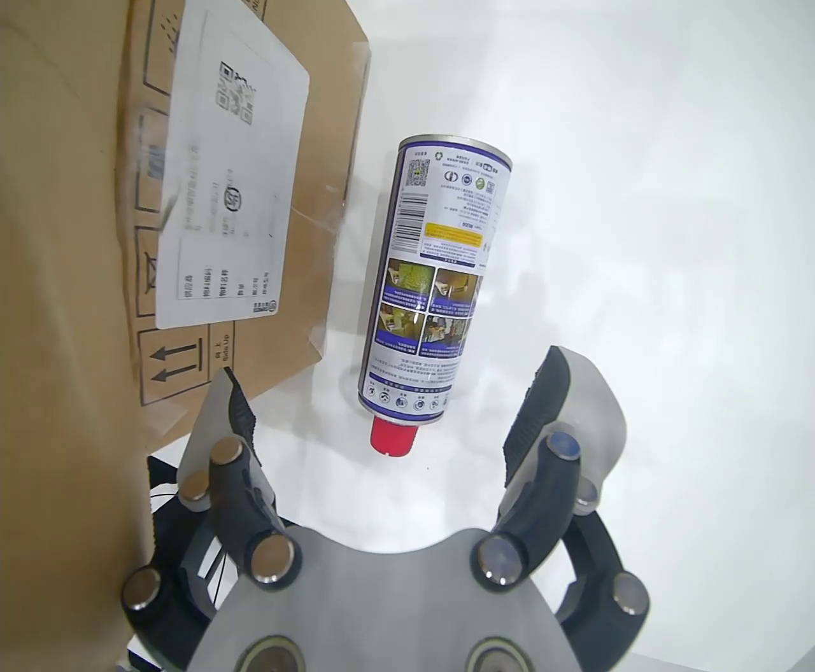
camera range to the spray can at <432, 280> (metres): 0.17
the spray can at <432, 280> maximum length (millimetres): 201
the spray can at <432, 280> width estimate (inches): 2
